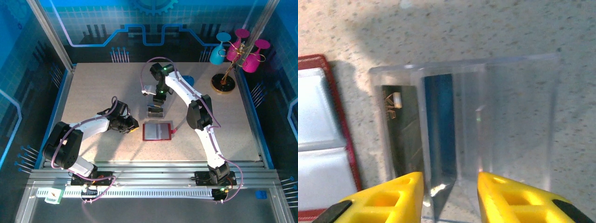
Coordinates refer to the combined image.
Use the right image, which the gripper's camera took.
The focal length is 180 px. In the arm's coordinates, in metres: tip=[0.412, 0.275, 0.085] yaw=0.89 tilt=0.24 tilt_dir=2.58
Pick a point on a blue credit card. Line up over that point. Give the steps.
Blue credit card: pixel (440, 125)
Where the gripper would land: (452, 140)
Error right in the image ≈ -0.008 m
Error up in the image ≈ 0.015 m
Image right, in the arm's axes = (cos(yaw), sin(yaw)) = (cos(0.89), sin(0.89)) = (0.629, 0.777)
Image up, in the arm's axes = (-sin(yaw), cos(yaw)) = (-0.777, 0.629)
Move = error right × image right + error up × image up = -0.008 × (0.629, 0.777) + 0.015 × (-0.777, 0.629) = (-0.017, 0.003) m
Target = tip + move = (0.412, 0.275) + (-0.017, 0.003) = (0.395, 0.278) m
Length of the move = √((-0.017)² + 0.003²) = 0.017 m
Already lined up (within 0.02 m)? 0.017 < 0.02, so yes
